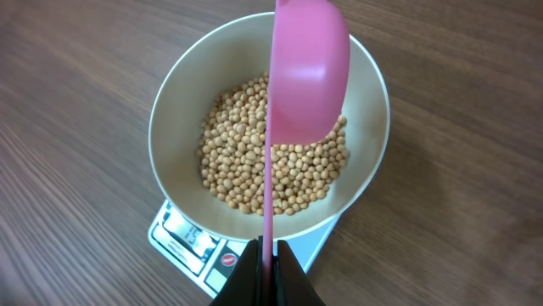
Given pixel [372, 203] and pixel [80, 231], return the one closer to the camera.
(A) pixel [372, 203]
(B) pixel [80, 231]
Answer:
(A)
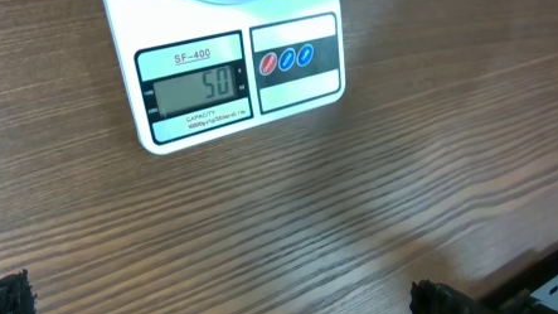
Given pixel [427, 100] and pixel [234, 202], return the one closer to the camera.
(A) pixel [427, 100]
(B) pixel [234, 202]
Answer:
(B)
